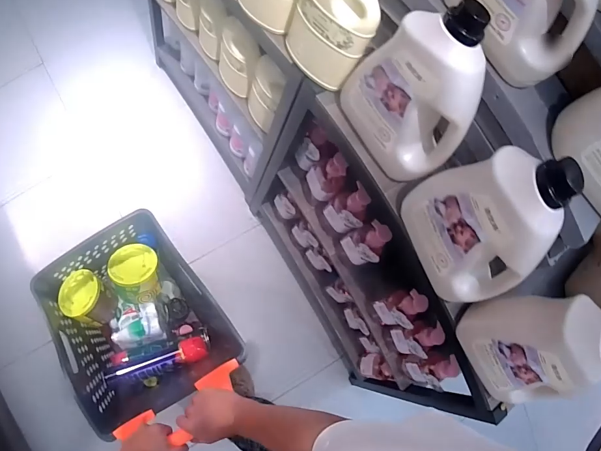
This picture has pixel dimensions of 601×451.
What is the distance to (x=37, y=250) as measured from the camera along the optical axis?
4.299ft

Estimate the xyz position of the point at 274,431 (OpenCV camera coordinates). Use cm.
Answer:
(-2.3, 27.3, 49.0)

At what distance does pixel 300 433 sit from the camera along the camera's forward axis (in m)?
0.454

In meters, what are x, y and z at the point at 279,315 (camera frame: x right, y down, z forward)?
(-0.073, 0.330, 1.472)

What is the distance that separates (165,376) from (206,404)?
0.494 meters

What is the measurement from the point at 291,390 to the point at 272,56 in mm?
1110

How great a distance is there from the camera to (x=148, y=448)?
0.498m

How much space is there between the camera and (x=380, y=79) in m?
0.621

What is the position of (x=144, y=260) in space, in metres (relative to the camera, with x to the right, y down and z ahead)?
(-0.407, 0.092, 0.999)

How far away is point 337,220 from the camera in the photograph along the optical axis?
1028mm

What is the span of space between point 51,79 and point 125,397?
141.8cm

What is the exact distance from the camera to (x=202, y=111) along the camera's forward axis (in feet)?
4.921

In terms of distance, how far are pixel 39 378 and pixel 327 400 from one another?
109.9 cm

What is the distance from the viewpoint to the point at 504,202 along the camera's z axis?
0.484 meters

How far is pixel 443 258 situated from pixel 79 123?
4.943ft

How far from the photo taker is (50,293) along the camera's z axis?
90.0cm

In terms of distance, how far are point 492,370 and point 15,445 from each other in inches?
58.29

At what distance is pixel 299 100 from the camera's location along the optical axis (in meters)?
0.839
